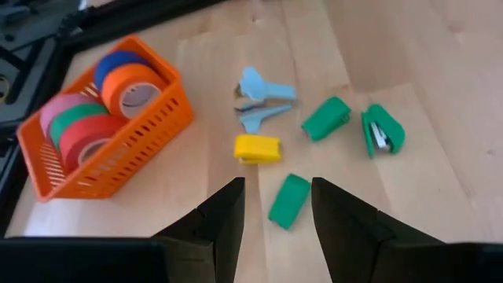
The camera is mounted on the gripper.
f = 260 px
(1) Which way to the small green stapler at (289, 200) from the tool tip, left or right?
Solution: right
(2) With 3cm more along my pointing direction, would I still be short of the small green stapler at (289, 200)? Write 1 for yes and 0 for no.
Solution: 1
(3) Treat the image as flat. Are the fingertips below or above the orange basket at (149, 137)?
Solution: below
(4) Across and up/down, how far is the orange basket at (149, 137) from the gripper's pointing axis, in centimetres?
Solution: left: 10.8cm / down: 2.0cm
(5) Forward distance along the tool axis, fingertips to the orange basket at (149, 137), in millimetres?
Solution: 129mm
